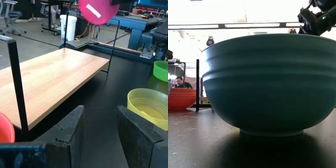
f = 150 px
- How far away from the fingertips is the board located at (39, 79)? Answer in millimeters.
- roughly 294 millimeters
